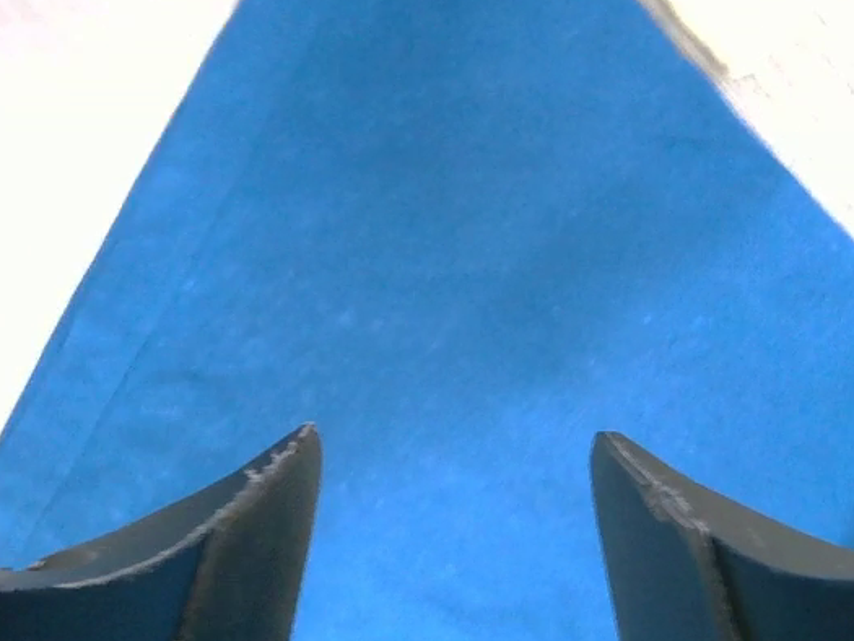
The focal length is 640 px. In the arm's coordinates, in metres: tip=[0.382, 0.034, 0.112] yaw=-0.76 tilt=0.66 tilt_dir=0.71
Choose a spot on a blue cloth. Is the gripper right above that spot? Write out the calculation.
Blue cloth: pixel (449, 220)
Going straight down, the gripper lands at: (442, 360)
Error right in the picture ≈ 0.003 m
Error up in the picture ≈ 0.052 m
Picture right, in the arm's axes = (cos(yaw), sin(yaw)) = (cos(-0.76), sin(-0.76)) = (0.725, -0.689)
Picture up, in the arm's axes = (-sin(yaw), cos(yaw)) = (0.689, 0.725)
Move = error right × picture right + error up × picture up = 0.003 × (0.725, -0.689) + 0.052 × (0.689, 0.725) = (0.038, 0.036) m
Target = tip + move = (0.382, 0.034) + (0.038, 0.036) = (0.420, 0.070) m
Distance to move = √(0.038² + 0.036²) = 0.052 m
Lined up (within 0.02 m)? 0.052 ≥ 0.02, so no
